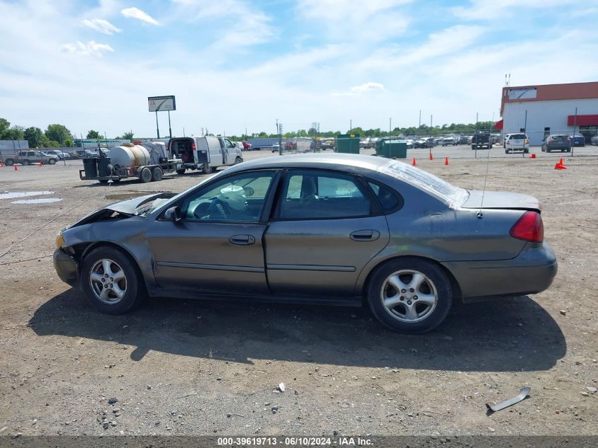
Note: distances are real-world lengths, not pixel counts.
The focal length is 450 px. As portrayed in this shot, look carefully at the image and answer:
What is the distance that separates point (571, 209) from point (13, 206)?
14.1 m

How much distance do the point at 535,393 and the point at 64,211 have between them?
455 inches

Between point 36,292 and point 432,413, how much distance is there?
4621 mm

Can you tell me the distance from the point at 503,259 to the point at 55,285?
16.4 feet

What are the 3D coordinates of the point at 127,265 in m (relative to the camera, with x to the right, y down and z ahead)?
(-1.69, 0.40, 4.47)

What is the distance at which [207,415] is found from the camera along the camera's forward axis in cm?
296

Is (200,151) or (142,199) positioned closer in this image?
(142,199)

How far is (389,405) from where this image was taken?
302cm

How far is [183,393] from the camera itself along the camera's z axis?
3.22 m

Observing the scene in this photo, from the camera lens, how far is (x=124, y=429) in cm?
284

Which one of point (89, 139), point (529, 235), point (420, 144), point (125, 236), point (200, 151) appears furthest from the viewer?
point (89, 139)

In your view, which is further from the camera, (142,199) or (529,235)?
(142,199)

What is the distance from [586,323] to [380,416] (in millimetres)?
2445

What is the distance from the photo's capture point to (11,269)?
628 centimetres

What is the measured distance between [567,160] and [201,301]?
26796mm

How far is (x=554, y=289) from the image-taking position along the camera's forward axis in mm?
4967

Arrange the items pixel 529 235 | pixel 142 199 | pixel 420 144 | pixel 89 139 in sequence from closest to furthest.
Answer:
pixel 529 235
pixel 142 199
pixel 420 144
pixel 89 139

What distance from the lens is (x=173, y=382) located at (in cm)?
336

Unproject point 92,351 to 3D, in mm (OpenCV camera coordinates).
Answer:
(-1758, 1086, 3870)

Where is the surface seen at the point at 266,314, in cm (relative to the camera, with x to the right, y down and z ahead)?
(-33, 90, 452)

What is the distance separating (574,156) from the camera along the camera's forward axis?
29.6 metres

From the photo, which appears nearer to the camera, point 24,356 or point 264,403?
point 264,403

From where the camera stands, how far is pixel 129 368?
141 inches
